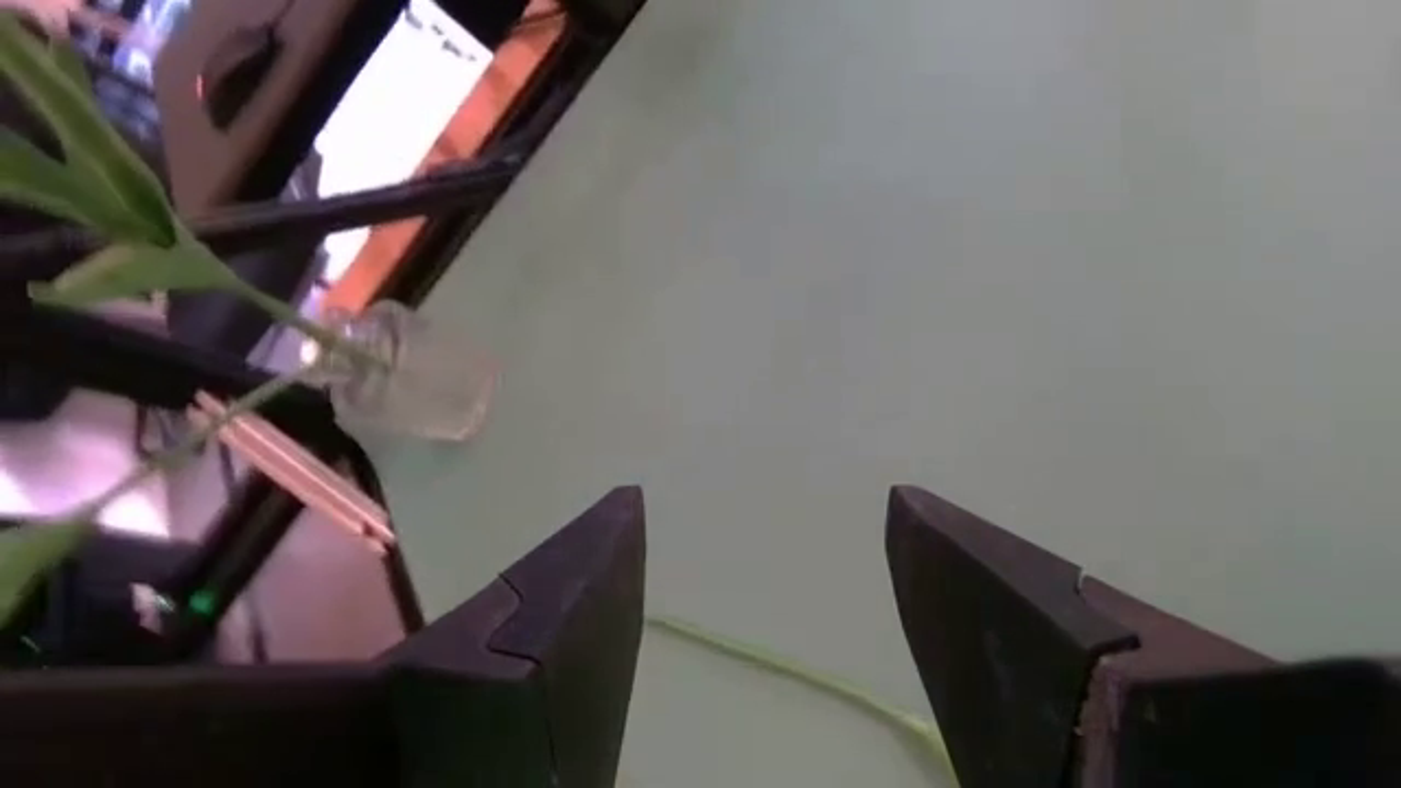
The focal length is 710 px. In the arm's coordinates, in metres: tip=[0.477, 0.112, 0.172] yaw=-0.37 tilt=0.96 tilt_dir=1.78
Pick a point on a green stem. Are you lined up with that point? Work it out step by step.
Green stem: at (839, 688)
Where the gripper would land if it went straight down: (1066, 609)
Offset right in the image ≈ -0.084 m
Offset up in the image ≈ -0.024 m
Image right, in the arm's axes = (cos(yaw), sin(yaw)) = (cos(-0.37), sin(-0.37)) = (0.932, -0.362)
Image up, in the arm's axes = (-sin(yaw), cos(yaw)) = (0.362, 0.932)
Move = offset right × image right + offset up × image up = -0.084 × (0.932, -0.362) + (-0.024) × (0.362, 0.932) = (-0.087, 0.008) m
Goal = tip + move = (0.477, 0.112) + (-0.087, 0.008) = (0.390, 0.120) m
Length of the move = √((-0.087)² + 0.008²) = 0.087 m
Lined up (within 0.02 m)? 0.087 ≥ 0.02, so no
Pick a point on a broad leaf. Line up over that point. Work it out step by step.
Broad leaf: at (123, 272)
Where the gripper would land if it went straight down: (1066, 609)
Offset right in the image ≈ -0.214 m
Offset up in the image ≈ 0.099 m
Image right, in the arm's axes = (cos(yaw), sin(yaw)) = (cos(-0.37), sin(-0.37)) = (0.932, -0.362)
Image up, in the arm's axes = (-sin(yaw), cos(yaw)) = (0.362, 0.932)
Move = offset right × image right + offset up × image up = -0.214 × (0.932, -0.362) + 0.099 × (0.362, 0.932) = (-0.164, 0.170) m
Goal = tip + move = (0.477, 0.112) + (-0.164, 0.170) = (0.313, 0.282) m
Length of the move = √((-0.164)² + 0.170²) = 0.236 m
Lined up before moving (within 0.02 m)? 0.236 ≥ 0.02, so no
